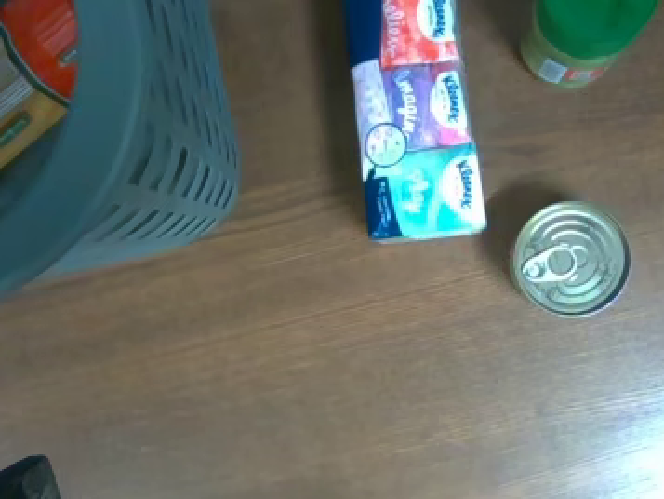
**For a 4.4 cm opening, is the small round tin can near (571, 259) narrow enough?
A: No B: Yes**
A

